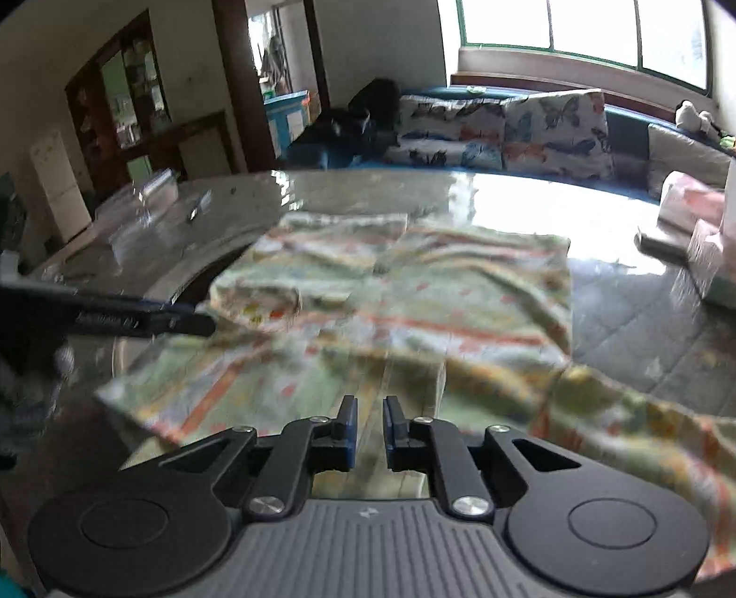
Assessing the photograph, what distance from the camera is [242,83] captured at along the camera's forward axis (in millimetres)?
2206

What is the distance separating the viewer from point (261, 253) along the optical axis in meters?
0.370

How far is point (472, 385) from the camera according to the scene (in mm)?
190

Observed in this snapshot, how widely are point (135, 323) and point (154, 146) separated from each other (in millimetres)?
2810

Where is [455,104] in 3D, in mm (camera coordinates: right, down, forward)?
(455, -1023, 1584)

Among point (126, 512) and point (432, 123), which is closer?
point (126, 512)

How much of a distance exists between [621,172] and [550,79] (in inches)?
38.06

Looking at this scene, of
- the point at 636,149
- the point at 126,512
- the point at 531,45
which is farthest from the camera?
the point at 531,45

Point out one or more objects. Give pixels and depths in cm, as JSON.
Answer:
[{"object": "sleeve", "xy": [650, 418], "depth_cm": 14.4}]

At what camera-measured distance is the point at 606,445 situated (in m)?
0.139

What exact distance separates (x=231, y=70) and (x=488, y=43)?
1.914 m

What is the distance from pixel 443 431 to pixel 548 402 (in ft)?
0.371

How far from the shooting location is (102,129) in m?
3.084

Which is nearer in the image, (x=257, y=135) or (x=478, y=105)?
(x=478, y=105)

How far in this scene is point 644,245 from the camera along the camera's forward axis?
12.15 inches

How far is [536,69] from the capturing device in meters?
1.843

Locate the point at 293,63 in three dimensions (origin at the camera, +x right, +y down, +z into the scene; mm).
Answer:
(-929, -2991, 3592)

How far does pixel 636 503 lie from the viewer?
0.043 metres
